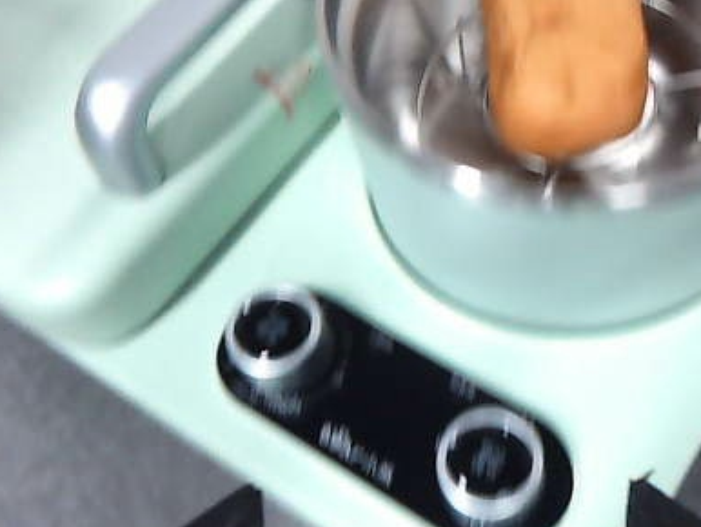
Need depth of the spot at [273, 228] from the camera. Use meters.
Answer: 0.319 m
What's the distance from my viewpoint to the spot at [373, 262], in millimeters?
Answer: 304 mm
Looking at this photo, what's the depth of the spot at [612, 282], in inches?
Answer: 9.5 in
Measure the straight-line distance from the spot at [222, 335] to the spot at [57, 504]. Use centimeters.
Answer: 11.1 cm
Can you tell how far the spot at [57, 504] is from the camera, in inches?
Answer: 13.4 in
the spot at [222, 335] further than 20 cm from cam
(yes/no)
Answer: Yes
